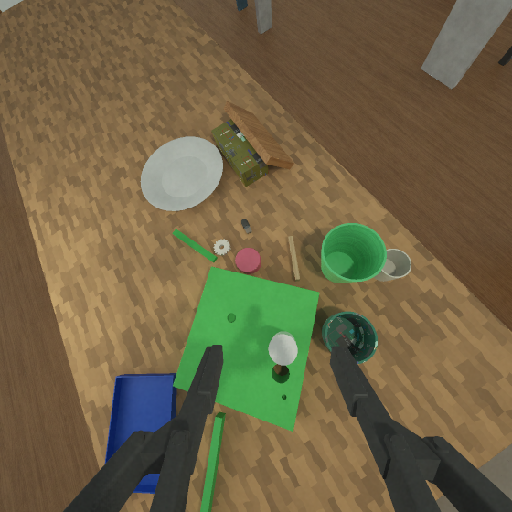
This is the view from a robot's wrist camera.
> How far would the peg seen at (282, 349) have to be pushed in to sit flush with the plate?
6.7 centimeters.
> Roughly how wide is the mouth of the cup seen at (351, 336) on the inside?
6.3 centimeters.
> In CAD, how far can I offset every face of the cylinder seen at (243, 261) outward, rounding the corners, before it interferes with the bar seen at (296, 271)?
5.7 centimeters.
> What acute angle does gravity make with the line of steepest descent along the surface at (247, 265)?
90°.
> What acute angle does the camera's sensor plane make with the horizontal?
18°.
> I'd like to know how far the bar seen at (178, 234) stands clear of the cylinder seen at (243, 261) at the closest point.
4.2 centimeters.
